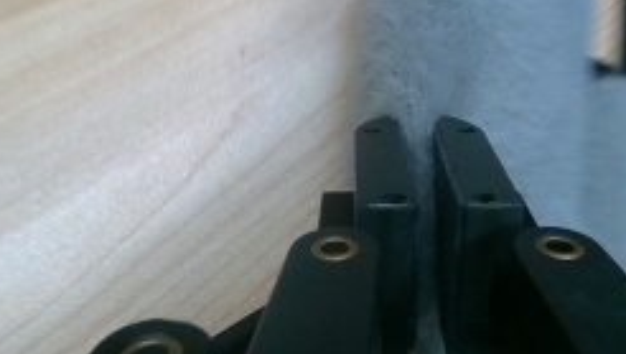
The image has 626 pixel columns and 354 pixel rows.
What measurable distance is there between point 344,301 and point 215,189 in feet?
0.298

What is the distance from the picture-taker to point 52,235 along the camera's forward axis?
0.143m

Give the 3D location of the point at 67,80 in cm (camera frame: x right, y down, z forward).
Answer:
(-6.5, -2.6, 15.7)

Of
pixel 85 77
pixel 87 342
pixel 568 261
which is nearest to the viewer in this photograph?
pixel 568 261

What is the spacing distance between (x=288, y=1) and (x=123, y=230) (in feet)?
0.272

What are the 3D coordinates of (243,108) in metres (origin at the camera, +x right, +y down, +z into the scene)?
(-0.019, -0.019, 0.159)

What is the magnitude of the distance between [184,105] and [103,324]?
0.060m

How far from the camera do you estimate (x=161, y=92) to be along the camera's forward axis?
6.22 inches

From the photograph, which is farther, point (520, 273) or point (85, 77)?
point (85, 77)

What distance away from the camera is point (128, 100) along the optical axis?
156 millimetres

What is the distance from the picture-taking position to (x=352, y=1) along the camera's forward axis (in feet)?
0.571

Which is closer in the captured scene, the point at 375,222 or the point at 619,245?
the point at 375,222

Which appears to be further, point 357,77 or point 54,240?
point 357,77

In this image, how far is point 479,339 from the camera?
0.082 meters

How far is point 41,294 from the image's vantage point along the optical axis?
13.9 centimetres

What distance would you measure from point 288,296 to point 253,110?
98 millimetres

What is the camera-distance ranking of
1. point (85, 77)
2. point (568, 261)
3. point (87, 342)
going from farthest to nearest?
point (85, 77), point (87, 342), point (568, 261)

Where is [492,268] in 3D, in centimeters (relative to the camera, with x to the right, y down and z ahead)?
(2.7, 1.4, 8.0)

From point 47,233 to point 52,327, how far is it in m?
0.023

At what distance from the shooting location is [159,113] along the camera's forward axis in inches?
6.15

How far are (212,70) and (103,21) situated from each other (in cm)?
3.4

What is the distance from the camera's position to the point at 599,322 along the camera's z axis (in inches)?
2.27

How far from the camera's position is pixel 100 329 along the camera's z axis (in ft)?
0.450
